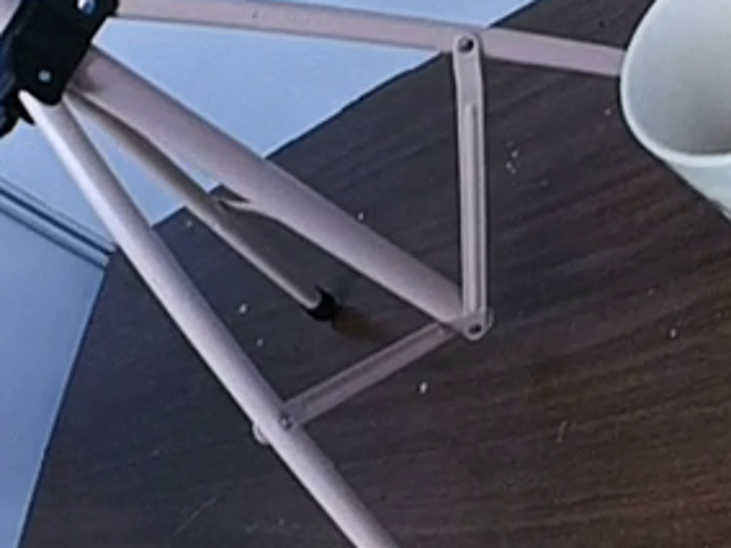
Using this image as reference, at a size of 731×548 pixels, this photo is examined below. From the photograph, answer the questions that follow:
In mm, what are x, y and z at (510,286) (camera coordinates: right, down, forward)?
(80, 7, 475)

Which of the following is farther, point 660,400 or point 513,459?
point 513,459

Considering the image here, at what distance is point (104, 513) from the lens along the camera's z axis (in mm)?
728

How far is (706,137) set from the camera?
0.884 feet

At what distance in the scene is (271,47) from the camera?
0.708 m

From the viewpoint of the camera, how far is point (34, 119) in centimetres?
30.0

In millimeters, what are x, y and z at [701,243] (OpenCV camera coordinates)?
(157, -14, 388)

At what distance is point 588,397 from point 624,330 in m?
0.036

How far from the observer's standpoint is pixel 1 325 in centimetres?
97.6

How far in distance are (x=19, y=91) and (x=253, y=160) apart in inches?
4.06

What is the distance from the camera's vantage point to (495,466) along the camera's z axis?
16.64 inches

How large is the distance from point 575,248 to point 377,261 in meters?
0.120

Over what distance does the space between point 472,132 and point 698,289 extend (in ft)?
0.413

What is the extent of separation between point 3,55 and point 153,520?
45.8 centimetres

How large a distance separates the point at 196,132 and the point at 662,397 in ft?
0.746

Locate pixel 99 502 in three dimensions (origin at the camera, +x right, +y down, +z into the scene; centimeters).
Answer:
(-24.1, 20.6, 74.8)

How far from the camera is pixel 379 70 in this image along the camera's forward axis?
705 millimetres

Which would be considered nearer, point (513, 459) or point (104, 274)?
point (513, 459)

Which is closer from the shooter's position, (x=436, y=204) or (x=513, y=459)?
(x=513, y=459)

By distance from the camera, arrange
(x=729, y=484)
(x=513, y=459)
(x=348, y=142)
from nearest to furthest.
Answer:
(x=729, y=484) → (x=513, y=459) → (x=348, y=142)

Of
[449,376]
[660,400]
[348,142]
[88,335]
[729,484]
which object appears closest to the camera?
[729,484]

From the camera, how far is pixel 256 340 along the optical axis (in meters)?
0.664

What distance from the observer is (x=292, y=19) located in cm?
33.0
